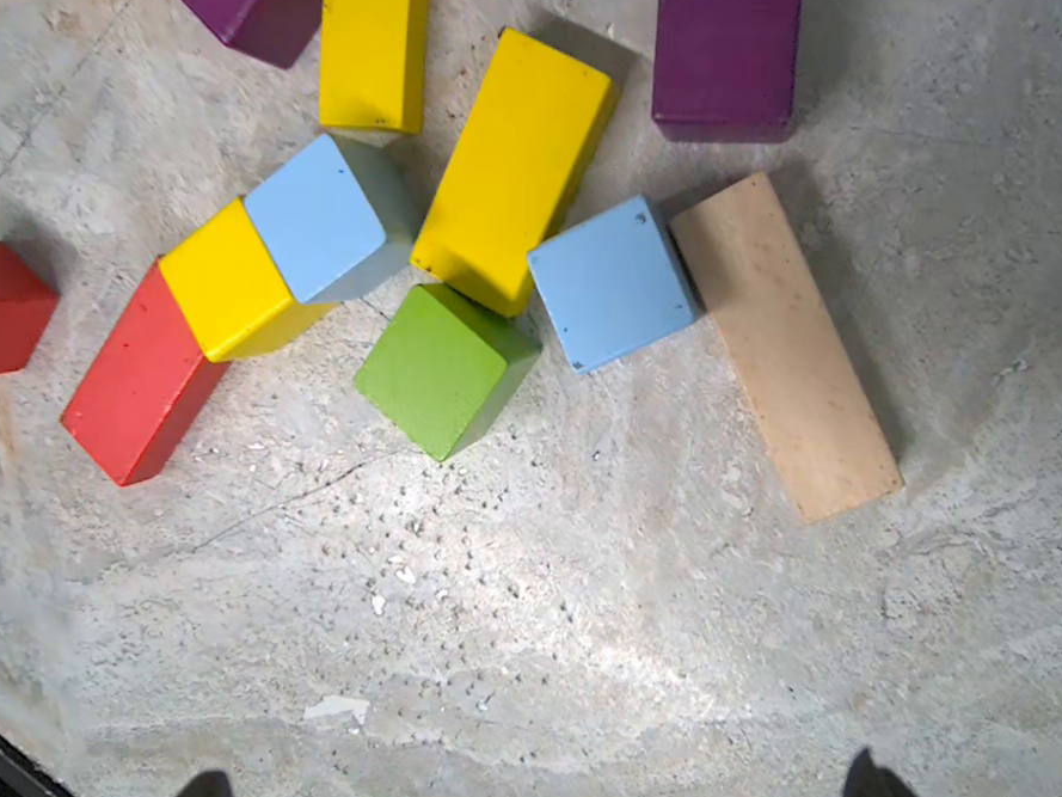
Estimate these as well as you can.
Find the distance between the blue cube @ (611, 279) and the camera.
18.1 cm

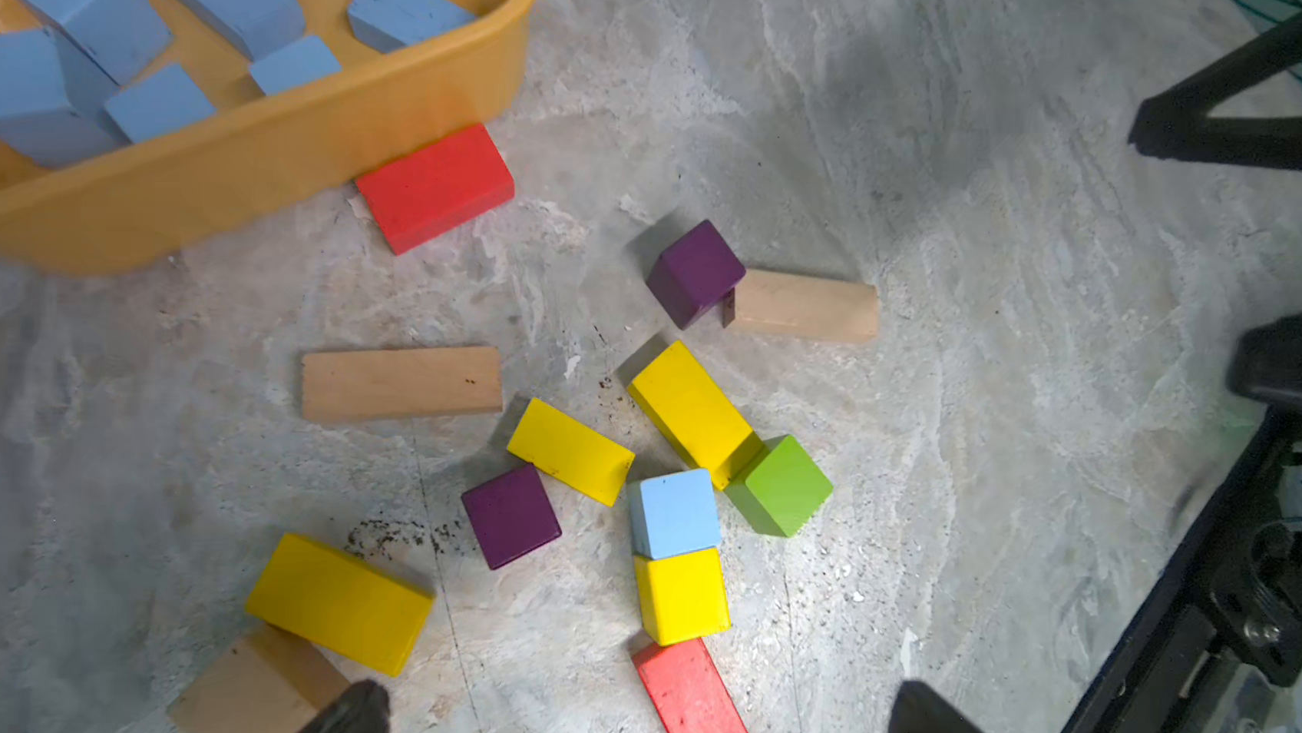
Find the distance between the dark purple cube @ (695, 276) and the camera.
22.3 cm

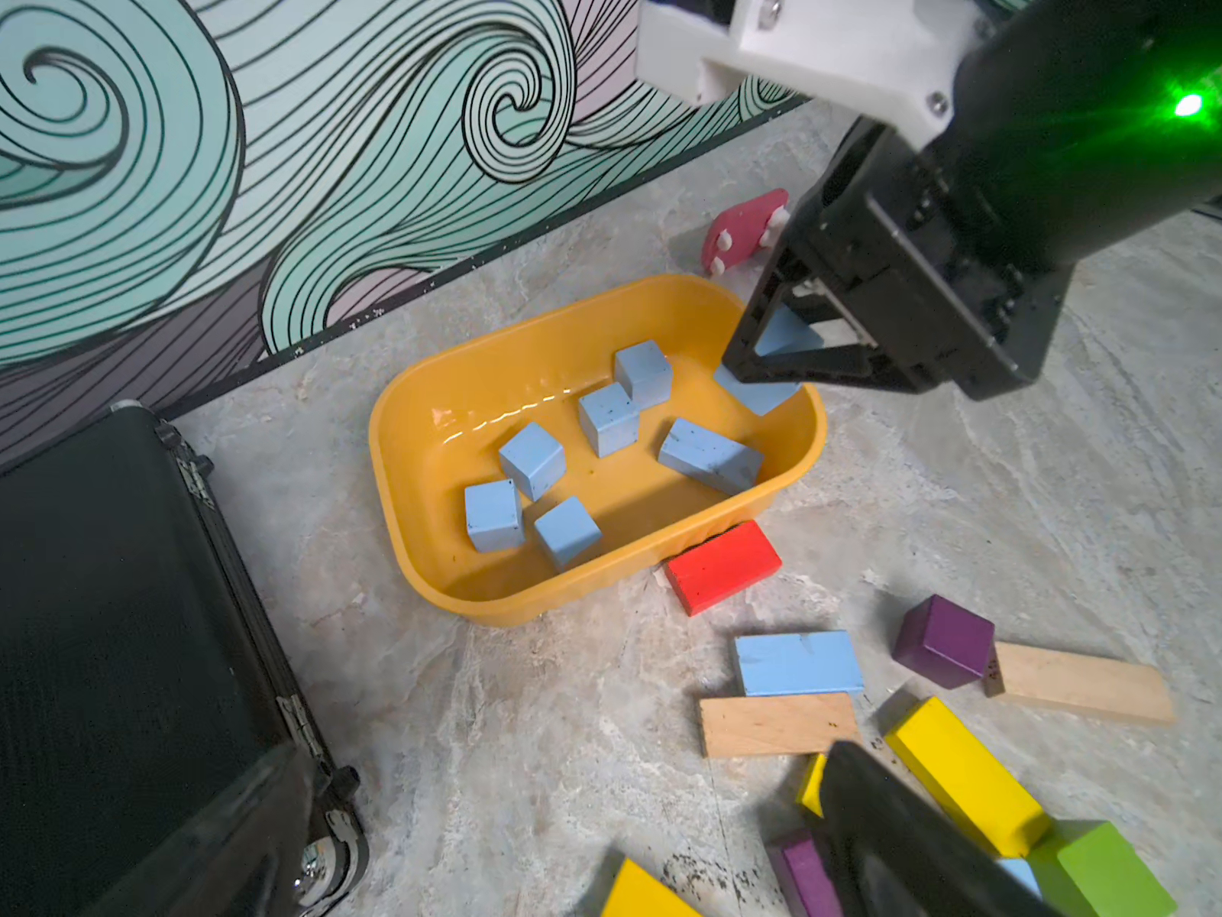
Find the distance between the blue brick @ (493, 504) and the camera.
30.7 cm

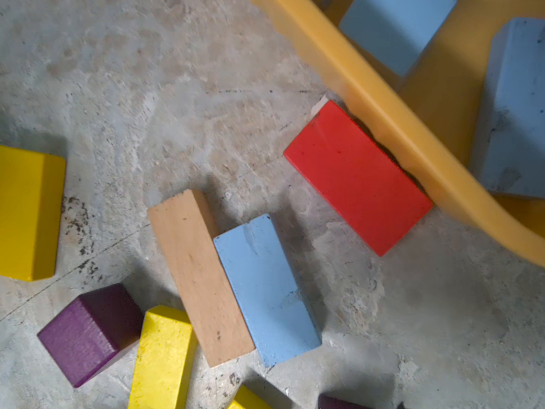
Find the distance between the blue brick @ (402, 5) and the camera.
10.9 cm

